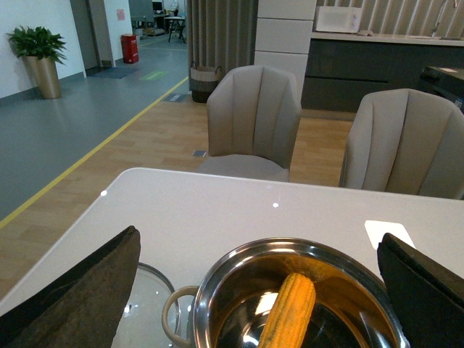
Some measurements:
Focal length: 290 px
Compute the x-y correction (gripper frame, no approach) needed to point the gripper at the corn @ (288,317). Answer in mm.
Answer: 59 millimeters to the right, 242 millimeters down.
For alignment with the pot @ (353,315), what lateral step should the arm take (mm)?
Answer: 151 millimeters to the right.
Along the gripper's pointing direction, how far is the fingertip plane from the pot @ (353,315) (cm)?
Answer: 15.8 centimeters.
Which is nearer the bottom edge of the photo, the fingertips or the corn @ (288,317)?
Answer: The corn @ (288,317).
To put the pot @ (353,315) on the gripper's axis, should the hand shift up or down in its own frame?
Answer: Down.
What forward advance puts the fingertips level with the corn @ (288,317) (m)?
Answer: 0.134 meters.
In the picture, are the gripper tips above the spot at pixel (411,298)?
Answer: Yes.
